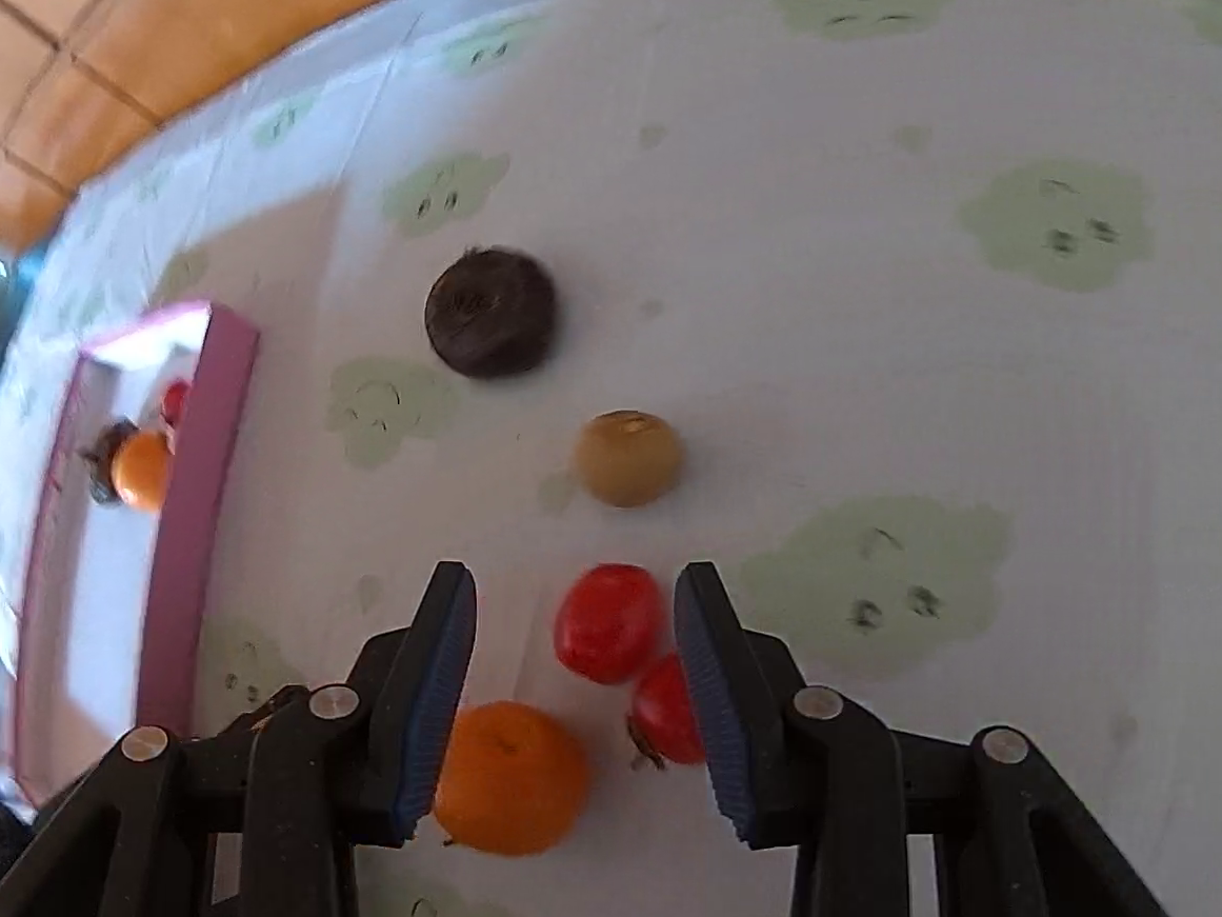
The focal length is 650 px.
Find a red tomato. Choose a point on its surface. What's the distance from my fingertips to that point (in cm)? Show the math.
Where the fingertips would meet: pixel (579, 584), depth ≈ 12.9 cm
Red tomato: pixel (607, 624), depth ≈ 14.6 cm
Forward = object depth − fingertip depth = 14.6 − 12.9 = 1.7 cm
Right of the fingertips ≈ 0.7 cm
Down from the fingertips ≈ 1.5 cm
Distance = √(forward² + right² + down²) = √(1.7² + 0.7² + 1.5²) = 2.4 cm
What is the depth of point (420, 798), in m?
0.07
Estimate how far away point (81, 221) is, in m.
0.61
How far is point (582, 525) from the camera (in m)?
0.18
